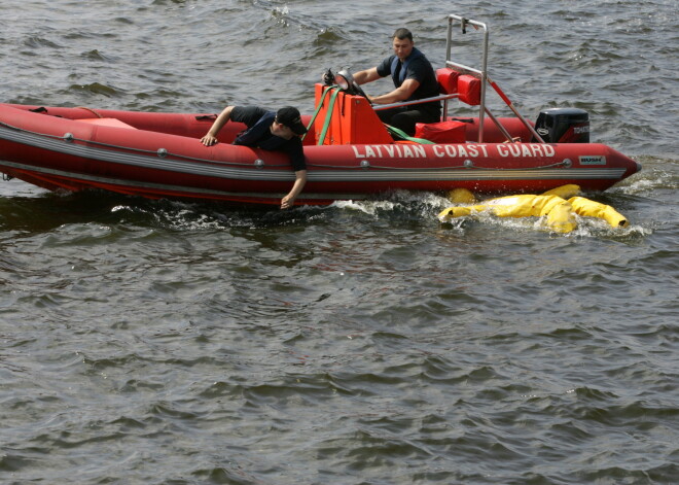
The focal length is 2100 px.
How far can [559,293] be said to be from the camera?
47.0 feet

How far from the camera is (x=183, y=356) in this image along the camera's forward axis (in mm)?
11828

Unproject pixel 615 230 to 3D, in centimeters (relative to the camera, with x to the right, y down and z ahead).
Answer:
(219, -10, 1669)

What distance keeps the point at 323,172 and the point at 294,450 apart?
693cm

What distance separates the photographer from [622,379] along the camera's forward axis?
39.2ft

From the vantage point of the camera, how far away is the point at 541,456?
1034 centimetres

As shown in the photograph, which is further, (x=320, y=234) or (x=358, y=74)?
(x=358, y=74)

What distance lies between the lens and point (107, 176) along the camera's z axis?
16.1 m

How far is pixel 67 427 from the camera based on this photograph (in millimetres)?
10219

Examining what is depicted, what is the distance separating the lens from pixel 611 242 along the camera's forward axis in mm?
16328

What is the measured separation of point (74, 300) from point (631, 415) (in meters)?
3.84

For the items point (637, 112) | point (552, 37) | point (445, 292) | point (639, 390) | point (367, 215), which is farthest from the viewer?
point (552, 37)

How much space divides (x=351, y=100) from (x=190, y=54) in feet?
37.5

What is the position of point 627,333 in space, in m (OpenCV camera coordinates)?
(1.80, 0.57, 13.15)

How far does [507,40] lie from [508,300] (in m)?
16.9

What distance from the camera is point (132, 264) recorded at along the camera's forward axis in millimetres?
14570

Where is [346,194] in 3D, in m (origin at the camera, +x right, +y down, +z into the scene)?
(0.05, -0.40, 17.27)

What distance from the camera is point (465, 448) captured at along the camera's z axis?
409 inches

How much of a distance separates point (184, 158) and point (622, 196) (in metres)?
4.80

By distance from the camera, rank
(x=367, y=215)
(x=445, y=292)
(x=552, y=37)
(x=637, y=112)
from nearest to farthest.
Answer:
(x=445, y=292) → (x=367, y=215) → (x=637, y=112) → (x=552, y=37)

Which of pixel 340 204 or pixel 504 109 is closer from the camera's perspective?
pixel 340 204

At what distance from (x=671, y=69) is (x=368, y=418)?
18.2 meters

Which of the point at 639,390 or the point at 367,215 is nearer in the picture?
the point at 639,390
